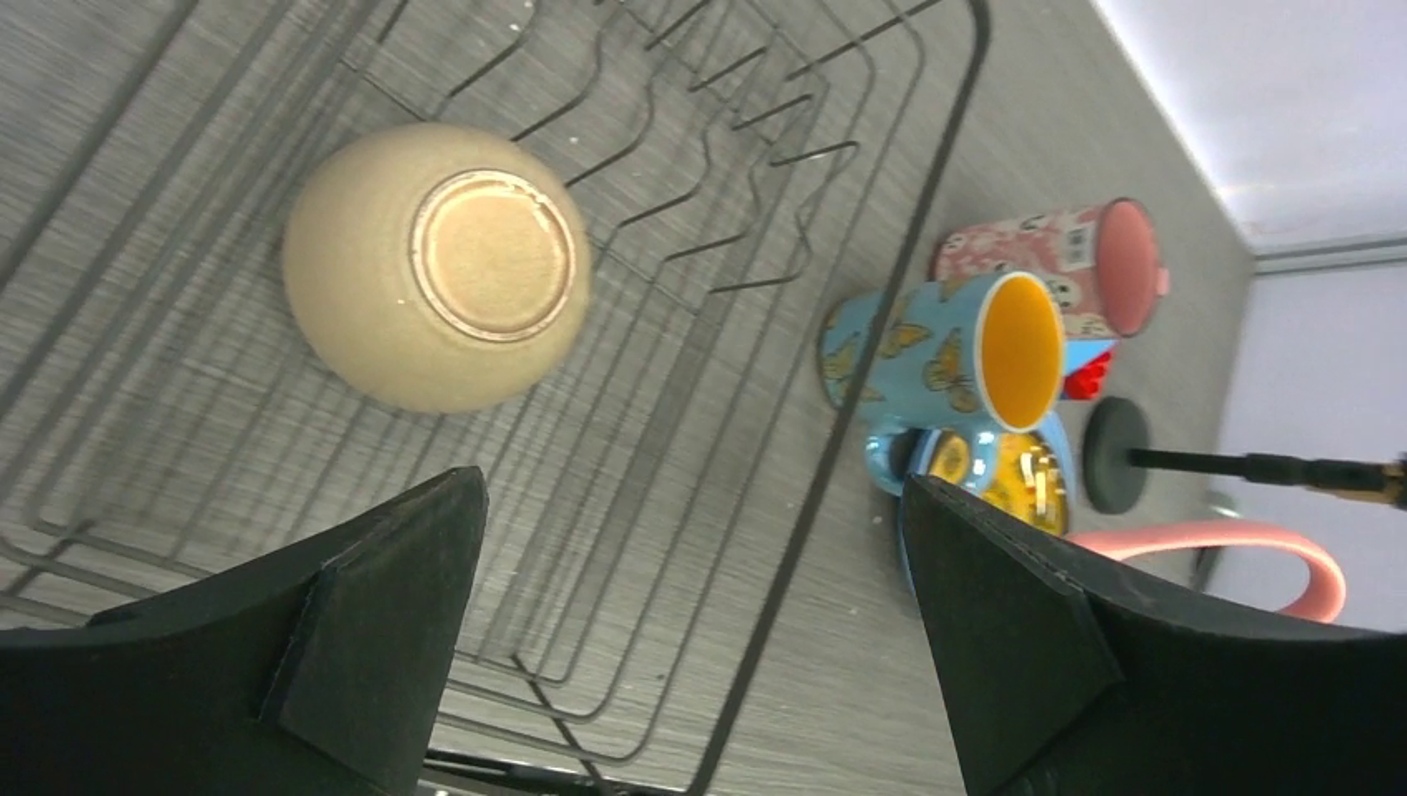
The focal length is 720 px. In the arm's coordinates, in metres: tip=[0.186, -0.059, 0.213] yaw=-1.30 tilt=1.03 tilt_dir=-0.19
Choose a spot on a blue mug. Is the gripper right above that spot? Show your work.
Blue mug: at (969, 360)
Going straight down, the gripper lands at: (419, 444)
Gap right in the picture ≈ 0.232 m
Gap up in the picture ≈ 0.038 m
Picture right, in the arm's axes = (cos(yaw), sin(yaw)) = (cos(-1.30), sin(-1.30)) = (0.267, -0.964)
Picture up, in the arm's axes = (-sin(yaw), cos(yaw)) = (0.964, 0.267)
Move = gap right * picture right + gap up * picture up = 0.232 * (0.267, -0.964) + 0.038 * (0.964, 0.267) = (0.099, -0.214) m
Target = tip + move = (0.186, -0.059) + (0.099, -0.214) = (0.285, -0.273) m
Distance to move = sqrt(0.099^2 + (-0.214)^2) = 0.236 m
Lined up (within 0.02 m)? 0.236 >= 0.02, so no
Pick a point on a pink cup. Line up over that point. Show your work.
Pink cup: at (1087, 247)
Going straight down, the gripper lands at: (419, 444)
Gap right in the picture ≈ 0.339 m
Gap up in the picture ≈ 0.108 m
Picture right, in the arm's axes = (cos(yaw), sin(yaw)) = (cos(-1.30), sin(-1.30)) = (0.267, -0.964)
Picture up, in the arm's axes = (-sin(yaw), cos(yaw)) = (0.964, 0.267)
Move = gap right * picture right + gap up * picture up = 0.339 * (0.267, -0.964) + 0.108 * (0.964, 0.267) = (0.195, -0.298) m
Target = tip + move = (0.186, -0.059) + (0.195, -0.298) = (0.381, -0.357) m
Distance to move = sqrt(0.195^2 + (-0.298)^2) = 0.356 m
Lined up before moving (within 0.02 m)? 0.356 >= 0.02, so no
